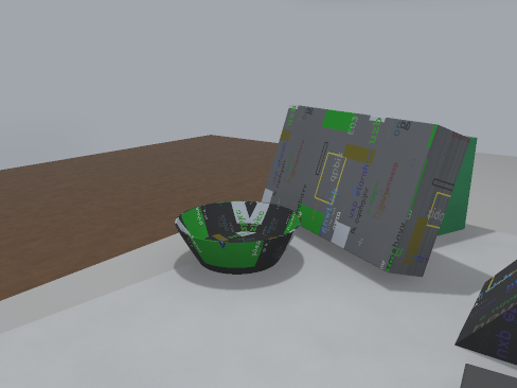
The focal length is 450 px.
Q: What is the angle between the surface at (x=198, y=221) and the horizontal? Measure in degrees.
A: ~63°
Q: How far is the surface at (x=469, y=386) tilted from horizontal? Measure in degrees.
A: ~0°
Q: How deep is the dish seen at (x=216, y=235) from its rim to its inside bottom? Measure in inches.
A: ~0.8 inches
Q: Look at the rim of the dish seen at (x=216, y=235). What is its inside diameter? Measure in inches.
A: ~3.0 inches
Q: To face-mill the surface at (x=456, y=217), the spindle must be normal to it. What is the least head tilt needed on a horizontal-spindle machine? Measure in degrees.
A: ~0°
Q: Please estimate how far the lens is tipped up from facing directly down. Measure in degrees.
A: ~74°
